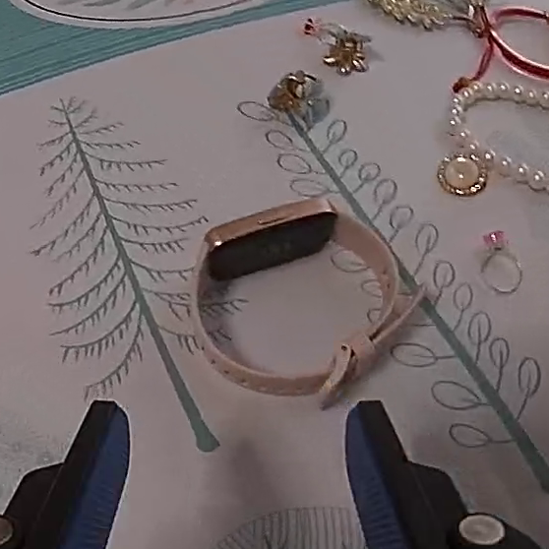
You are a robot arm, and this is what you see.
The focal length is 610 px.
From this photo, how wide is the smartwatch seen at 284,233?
6.5 centimetres
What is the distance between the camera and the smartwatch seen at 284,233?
19.6 centimetres
